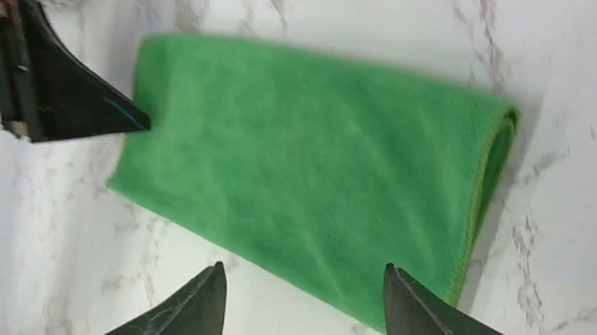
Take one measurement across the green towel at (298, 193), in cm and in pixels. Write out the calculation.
Actual size ≈ 14.8 cm
Opposite edges: (276, 274), (337, 58)
Apparent size = √((337 − 276)² + (274 − 58)²) = 224 px
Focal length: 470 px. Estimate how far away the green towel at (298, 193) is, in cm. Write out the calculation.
Depth = focal length × actual size / apparent size = 470 × 14.8 / 224 = 31.1 cm
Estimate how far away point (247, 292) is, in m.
0.353
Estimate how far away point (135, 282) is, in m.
0.430
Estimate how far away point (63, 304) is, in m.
0.501
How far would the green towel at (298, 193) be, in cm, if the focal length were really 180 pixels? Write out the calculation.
Depth = focal length × actual size / apparent size = 180 × 14.8 / 224 = 11.9 cm
